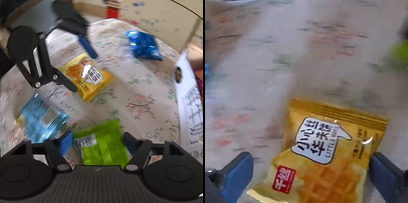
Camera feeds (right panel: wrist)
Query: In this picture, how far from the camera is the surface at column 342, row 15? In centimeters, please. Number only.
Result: 22.7
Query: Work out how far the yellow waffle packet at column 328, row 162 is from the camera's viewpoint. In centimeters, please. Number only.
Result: 14.4
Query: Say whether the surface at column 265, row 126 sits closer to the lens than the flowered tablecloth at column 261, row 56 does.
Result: yes
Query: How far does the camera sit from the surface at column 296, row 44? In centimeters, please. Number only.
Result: 21.7
